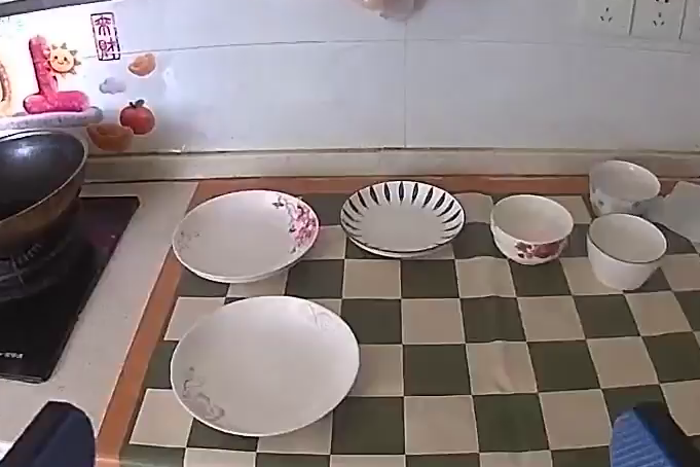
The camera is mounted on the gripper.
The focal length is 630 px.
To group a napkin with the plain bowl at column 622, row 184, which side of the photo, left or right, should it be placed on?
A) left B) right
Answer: B)
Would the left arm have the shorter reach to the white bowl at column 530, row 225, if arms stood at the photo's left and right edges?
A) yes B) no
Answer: B)
